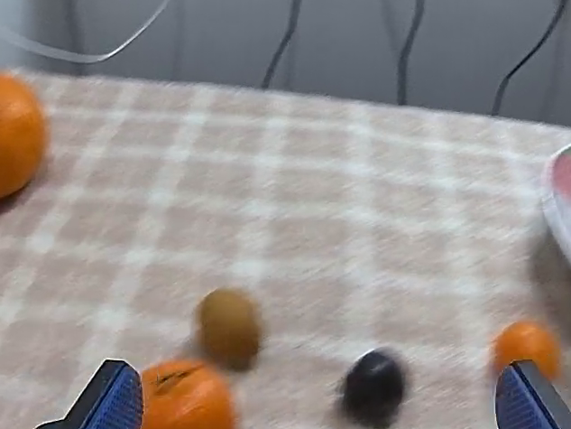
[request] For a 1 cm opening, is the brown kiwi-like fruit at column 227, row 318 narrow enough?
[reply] No
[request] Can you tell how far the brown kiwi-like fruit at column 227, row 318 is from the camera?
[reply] Somewhere near 18.9 cm.
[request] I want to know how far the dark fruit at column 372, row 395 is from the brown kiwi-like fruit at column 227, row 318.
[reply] Best guess: 5.6 cm.
